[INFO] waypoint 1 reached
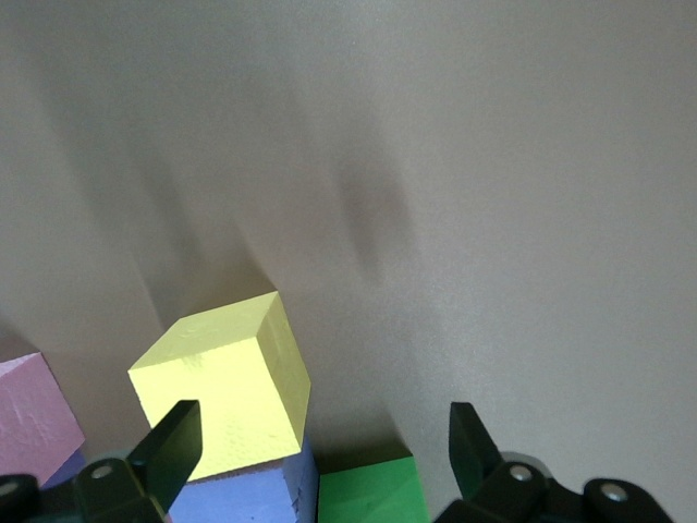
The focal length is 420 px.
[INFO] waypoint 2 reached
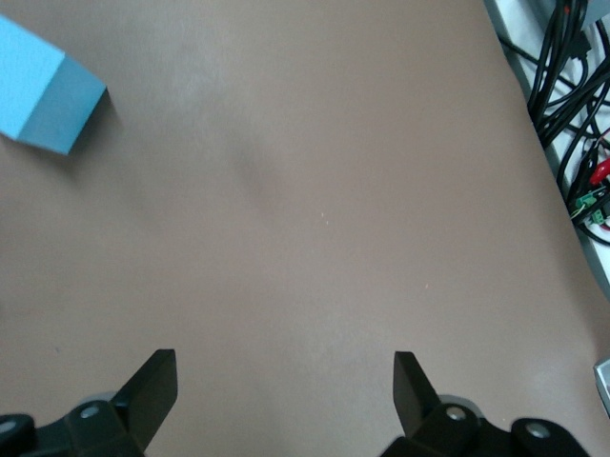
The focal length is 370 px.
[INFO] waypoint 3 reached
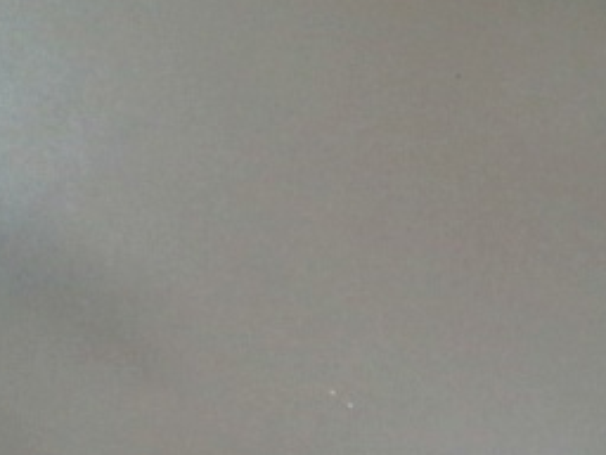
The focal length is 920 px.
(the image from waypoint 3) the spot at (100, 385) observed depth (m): 0.32
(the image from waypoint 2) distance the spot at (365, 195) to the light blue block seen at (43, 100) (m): 0.23
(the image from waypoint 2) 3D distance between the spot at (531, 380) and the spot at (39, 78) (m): 0.46
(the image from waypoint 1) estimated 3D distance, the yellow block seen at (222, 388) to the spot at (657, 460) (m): 0.27
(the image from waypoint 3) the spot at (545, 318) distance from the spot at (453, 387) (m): 0.04
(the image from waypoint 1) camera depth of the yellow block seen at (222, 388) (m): 0.18
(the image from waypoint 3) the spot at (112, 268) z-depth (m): 0.33
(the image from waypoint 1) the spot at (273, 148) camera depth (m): 0.21
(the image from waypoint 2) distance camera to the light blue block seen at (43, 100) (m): 0.22
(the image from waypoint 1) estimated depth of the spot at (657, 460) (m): 0.26
